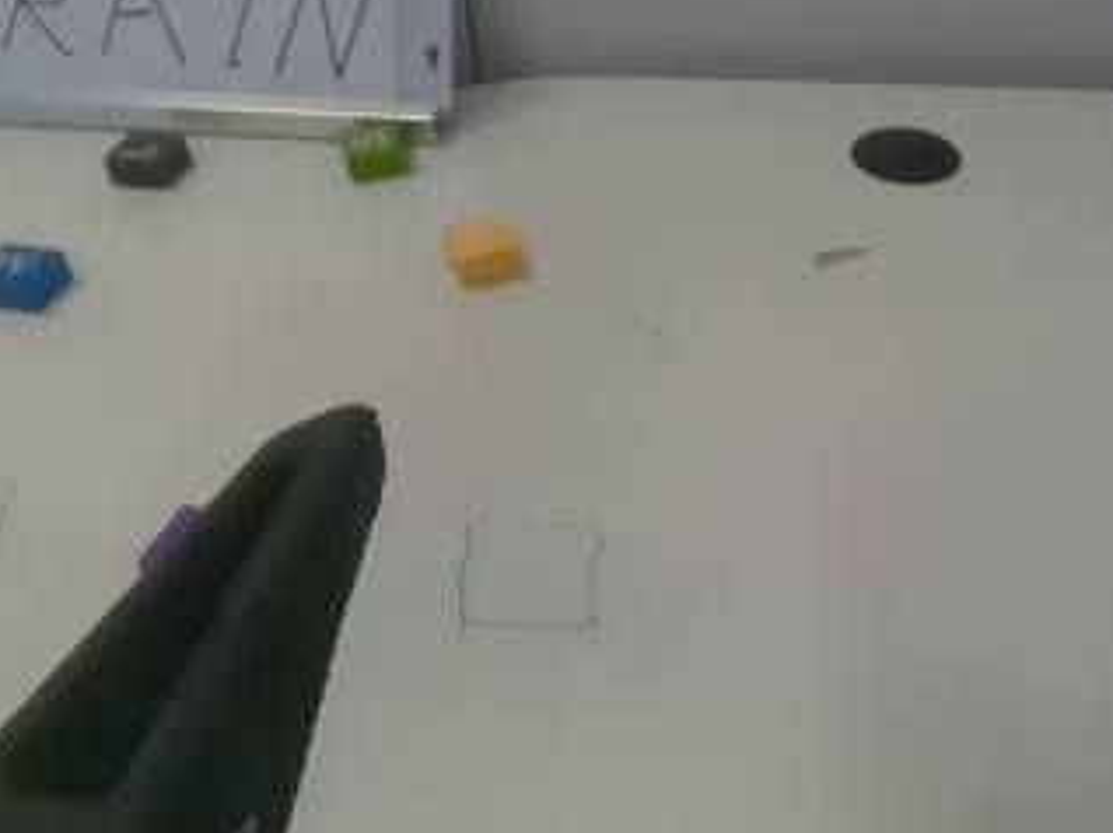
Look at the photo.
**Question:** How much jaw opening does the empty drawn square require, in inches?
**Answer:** Approx. 1.9 in.

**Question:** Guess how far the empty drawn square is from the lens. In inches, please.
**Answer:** Approx. 15.9 in.

